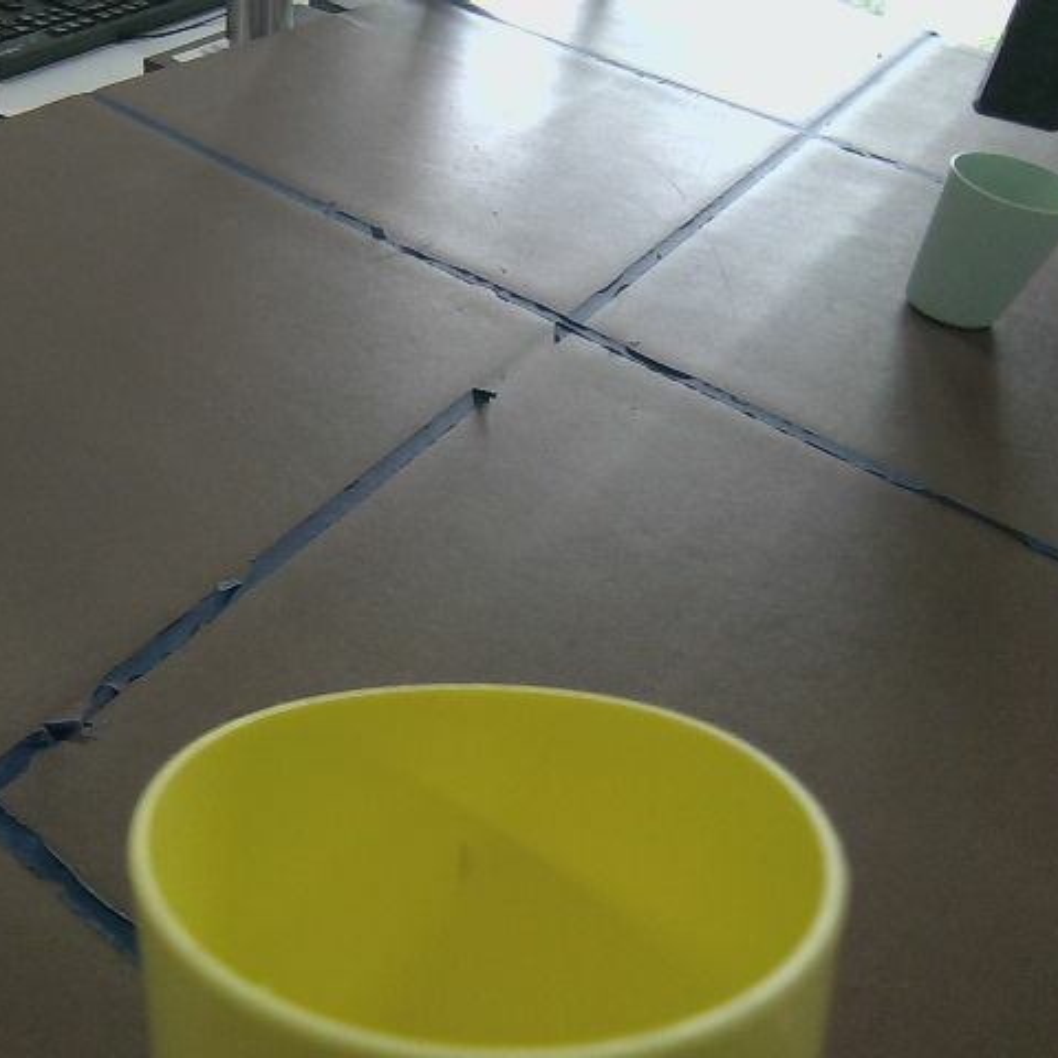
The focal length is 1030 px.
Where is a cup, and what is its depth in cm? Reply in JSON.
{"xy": [402, 871], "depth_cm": 16.6}
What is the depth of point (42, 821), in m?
0.327
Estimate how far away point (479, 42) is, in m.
0.893
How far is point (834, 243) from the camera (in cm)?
68.5
